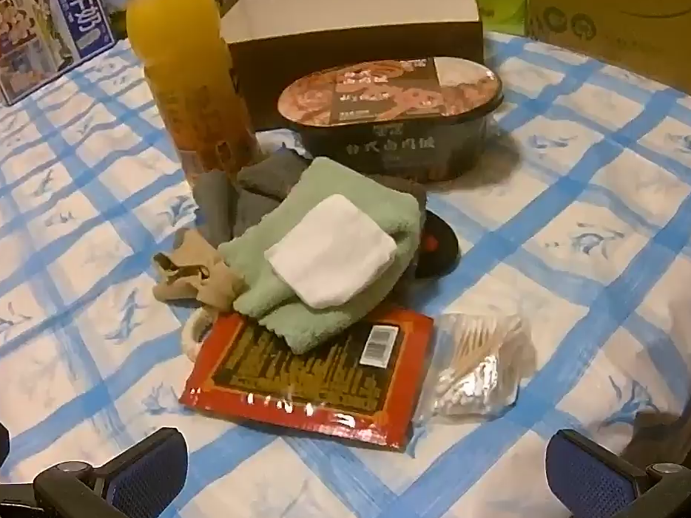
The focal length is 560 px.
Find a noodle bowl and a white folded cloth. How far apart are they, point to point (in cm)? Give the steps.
Noodle bowl: pixel (390, 116), depth ≈ 45.4 cm
White folded cloth: pixel (331, 250), depth ≈ 38.2 cm
Gap across the image ≈ 13.1 cm
Depth gap = 45.4 − 38.2 = 7.2 cm
Straight-line distance = √(gap across the image² + depth gap²) = √(13.1² + 7.2²) = 14.9 cm
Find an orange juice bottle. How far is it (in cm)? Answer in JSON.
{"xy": [191, 86], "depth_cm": 46.8}
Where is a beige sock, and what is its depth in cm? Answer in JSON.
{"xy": [181, 275], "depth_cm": 43.6}
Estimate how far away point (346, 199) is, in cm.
39.1
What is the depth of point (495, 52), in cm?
70.6
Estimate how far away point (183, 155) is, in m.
0.532
